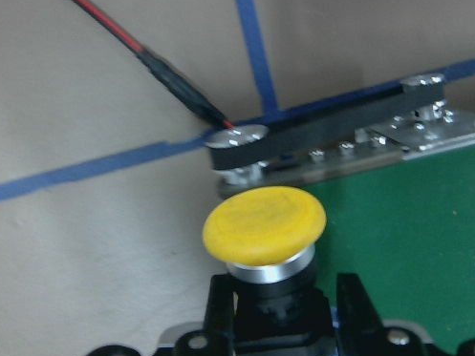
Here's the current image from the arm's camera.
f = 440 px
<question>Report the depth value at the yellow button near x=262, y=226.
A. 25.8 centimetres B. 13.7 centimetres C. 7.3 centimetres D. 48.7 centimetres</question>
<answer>B.</answer>
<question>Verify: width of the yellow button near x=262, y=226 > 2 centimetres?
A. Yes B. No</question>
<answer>A.</answer>
